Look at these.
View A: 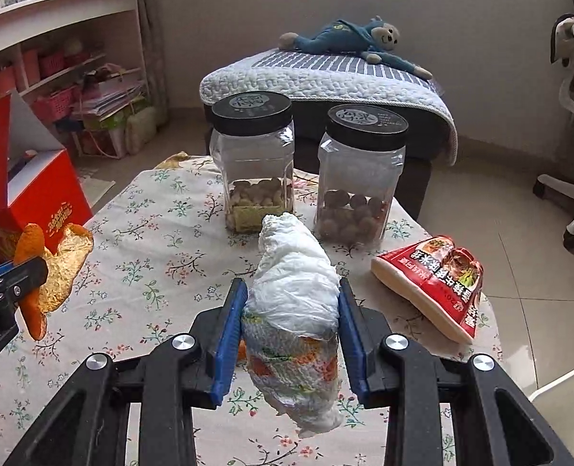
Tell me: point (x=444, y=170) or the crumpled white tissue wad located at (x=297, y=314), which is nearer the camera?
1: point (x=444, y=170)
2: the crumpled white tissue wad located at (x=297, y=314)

2

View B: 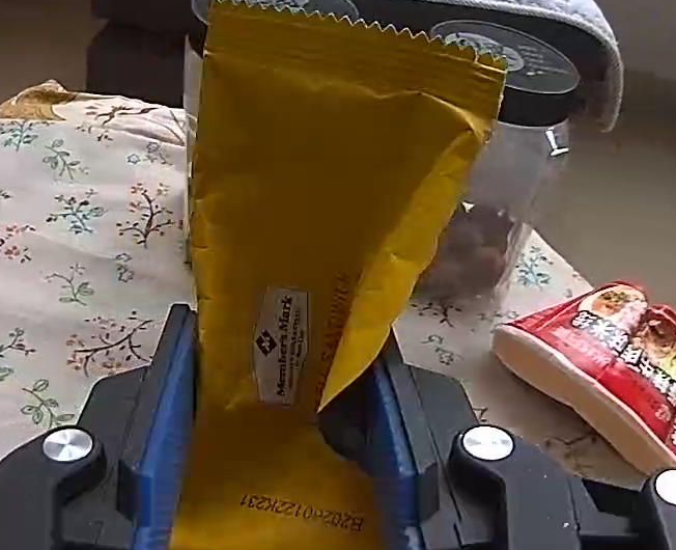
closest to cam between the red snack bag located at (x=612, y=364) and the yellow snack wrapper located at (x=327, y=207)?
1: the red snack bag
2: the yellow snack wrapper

2

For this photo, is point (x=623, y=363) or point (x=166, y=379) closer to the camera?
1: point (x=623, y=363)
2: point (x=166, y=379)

2

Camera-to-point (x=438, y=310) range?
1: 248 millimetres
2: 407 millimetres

2

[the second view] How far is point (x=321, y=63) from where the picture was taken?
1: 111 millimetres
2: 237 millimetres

1

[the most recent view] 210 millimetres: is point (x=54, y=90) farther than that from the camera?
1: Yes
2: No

1

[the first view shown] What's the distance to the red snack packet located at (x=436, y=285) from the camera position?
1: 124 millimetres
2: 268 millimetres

2

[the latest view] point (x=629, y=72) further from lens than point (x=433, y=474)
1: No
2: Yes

2

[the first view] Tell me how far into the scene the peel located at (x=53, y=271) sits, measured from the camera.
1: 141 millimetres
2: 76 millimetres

1

